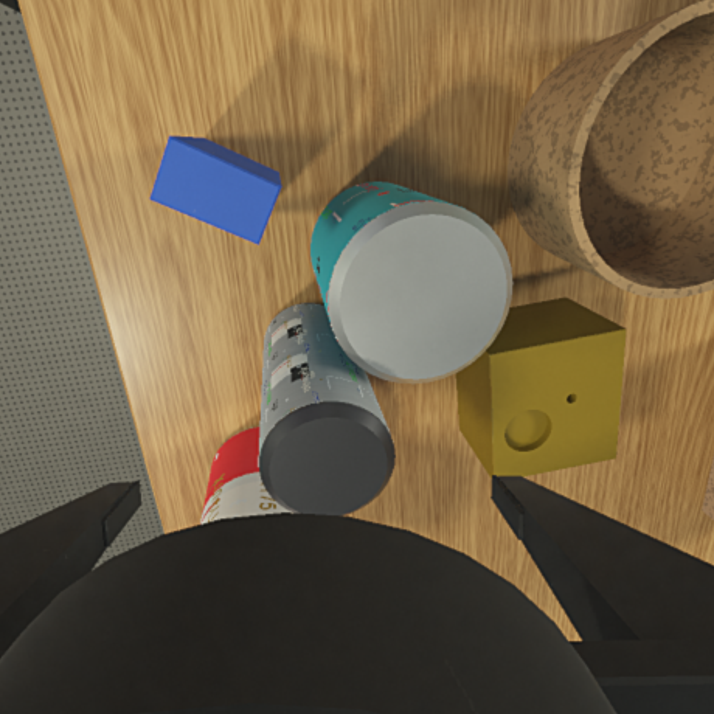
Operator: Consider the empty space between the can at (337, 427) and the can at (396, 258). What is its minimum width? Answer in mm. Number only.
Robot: 6
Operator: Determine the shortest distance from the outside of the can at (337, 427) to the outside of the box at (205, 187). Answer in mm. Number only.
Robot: 55
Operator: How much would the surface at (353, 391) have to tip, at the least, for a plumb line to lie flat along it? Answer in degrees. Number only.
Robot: 0
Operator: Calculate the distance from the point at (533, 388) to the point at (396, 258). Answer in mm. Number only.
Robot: 132
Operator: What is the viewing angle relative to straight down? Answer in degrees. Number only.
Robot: 25
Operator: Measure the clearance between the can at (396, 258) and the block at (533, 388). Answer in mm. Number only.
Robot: 31
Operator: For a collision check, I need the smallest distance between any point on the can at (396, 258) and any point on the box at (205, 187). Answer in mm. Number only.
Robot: 29
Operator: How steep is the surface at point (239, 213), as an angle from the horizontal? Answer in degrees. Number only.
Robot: 0
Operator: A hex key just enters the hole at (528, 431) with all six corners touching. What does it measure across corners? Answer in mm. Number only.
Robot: 27
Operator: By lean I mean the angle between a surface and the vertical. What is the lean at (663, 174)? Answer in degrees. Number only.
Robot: 90
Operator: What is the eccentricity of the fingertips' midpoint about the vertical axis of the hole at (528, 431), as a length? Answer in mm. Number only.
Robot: 148
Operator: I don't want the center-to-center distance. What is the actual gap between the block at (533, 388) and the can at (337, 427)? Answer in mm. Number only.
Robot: 66
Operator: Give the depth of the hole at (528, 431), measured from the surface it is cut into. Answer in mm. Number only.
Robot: 5
